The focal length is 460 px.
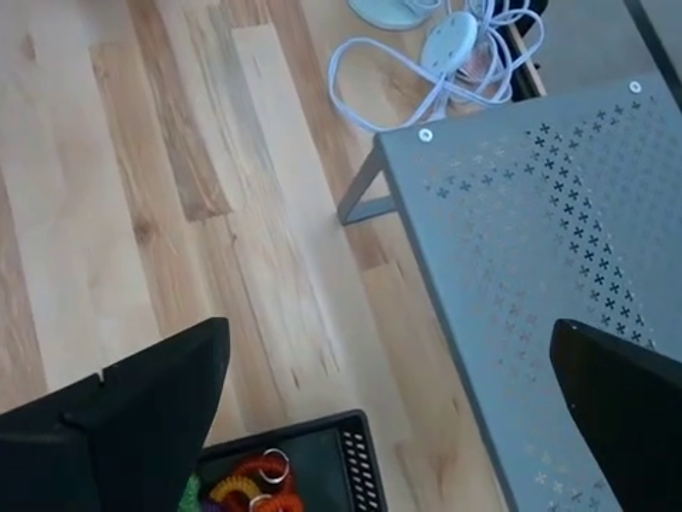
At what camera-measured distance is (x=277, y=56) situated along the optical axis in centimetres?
46.2

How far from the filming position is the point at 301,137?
0.444 meters

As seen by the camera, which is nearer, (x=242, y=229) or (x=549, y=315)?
(x=549, y=315)

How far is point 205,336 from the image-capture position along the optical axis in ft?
0.305

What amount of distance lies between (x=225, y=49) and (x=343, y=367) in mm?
324

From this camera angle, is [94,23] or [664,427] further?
[94,23]

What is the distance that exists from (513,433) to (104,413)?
0.790ft

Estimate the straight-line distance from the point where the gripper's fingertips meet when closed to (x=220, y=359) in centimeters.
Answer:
4.0

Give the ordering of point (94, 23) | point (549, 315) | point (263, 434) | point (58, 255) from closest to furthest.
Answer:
point (549, 315), point (263, 434), point (58, 255), point (94, 23)

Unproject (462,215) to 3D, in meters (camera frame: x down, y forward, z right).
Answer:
(-0.025, 0.280, 0.074)

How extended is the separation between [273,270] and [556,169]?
23.7 centimetres

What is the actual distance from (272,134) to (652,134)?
31.1 cm

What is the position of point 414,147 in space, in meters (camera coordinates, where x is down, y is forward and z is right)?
(-0.067, 0.285, 0.045)

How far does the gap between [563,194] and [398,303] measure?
0.175 m

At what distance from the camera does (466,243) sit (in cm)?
27.6

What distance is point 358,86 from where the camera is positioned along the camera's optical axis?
470mm

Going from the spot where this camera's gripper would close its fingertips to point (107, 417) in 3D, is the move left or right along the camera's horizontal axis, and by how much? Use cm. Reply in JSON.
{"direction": "left", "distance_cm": 4.4}

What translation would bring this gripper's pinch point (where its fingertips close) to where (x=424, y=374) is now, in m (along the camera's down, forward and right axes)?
(0.086, 0.299, 0.061)

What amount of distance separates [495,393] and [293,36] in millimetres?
393

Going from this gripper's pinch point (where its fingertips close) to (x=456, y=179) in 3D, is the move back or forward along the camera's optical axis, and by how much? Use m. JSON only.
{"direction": "forward", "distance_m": 0.176}

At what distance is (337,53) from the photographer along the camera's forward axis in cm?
47.2

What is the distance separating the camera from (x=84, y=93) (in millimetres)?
418

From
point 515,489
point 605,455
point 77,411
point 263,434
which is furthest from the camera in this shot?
point 263,434

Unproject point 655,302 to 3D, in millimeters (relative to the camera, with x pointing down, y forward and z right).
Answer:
(29, 289, 201)

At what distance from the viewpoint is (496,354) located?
26.2 centimetres

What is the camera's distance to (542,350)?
0.267 metres

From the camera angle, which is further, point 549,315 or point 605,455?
point 549,315
